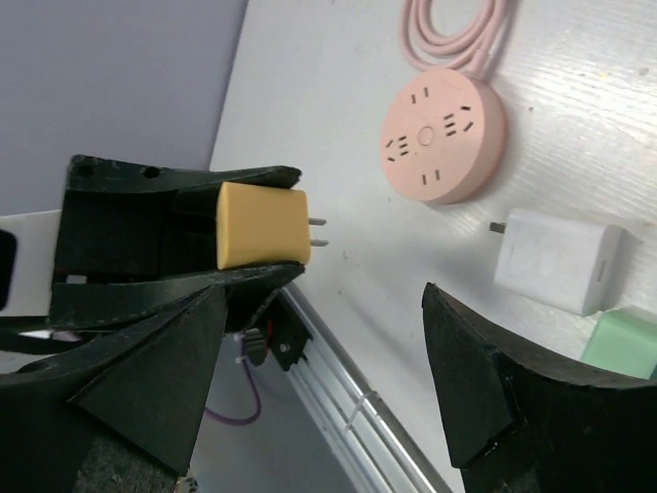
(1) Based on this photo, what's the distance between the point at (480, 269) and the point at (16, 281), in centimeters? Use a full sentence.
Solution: distance from the point at (480, 269) to the point at (16, 281) is roughly 29.1 centimeters
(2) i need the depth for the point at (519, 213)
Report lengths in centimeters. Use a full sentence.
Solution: From the lens, the point at (519, 213) is about 25.2 centimeters away.
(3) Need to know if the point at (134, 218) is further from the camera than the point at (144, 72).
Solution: no
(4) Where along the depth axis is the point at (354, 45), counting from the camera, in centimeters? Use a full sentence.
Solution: In this image, the depth of the point at (354, 45) is roughly 41.5 centimeters.
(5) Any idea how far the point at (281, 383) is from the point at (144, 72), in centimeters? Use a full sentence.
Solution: The point at (144, 72) lies at a distance from the point at (281, 383) of about 48.4 centimeters.
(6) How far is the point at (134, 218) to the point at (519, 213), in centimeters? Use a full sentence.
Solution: Between the point at (134, 218) and the point at (519, 213), the distance is 23.1 centimeters.
